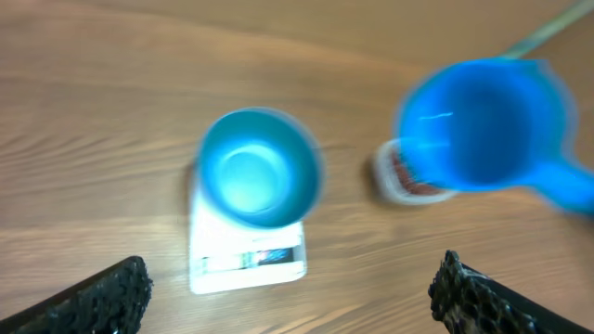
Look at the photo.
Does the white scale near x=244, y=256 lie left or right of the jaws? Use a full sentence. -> From the hand's current position, the white scale near x=244, y=256 is to the left.
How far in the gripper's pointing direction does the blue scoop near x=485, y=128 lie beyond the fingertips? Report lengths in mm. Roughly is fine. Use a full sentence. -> The remaining forward travel before the fingers are even with the blue scoop near x=485, y=128 is 127 mm.
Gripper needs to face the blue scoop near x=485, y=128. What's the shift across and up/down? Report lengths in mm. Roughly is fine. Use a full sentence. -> In its own frame, the gripper should go toward the blue scoop near x=485, y=128 by 130 mm right and 6 mm up.
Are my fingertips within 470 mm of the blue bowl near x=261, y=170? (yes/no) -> yes
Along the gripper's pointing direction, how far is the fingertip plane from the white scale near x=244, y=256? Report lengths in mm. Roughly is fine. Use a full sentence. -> In the pointing direction, the distance still to close between the jaws and the white scale near x=244, y=256 is 249 mm.
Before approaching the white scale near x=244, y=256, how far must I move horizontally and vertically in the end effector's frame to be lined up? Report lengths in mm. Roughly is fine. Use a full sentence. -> It's 74 mm left and 221 mm down in the gripper's frame.
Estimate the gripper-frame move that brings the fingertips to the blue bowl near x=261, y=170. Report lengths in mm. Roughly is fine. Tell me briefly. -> It's 55 mm left, 131 mm down and 337 mm forward.
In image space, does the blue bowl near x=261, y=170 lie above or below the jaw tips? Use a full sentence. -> The blue bowl near x=261, y=170 appears above the jaw tips in the 2D image.
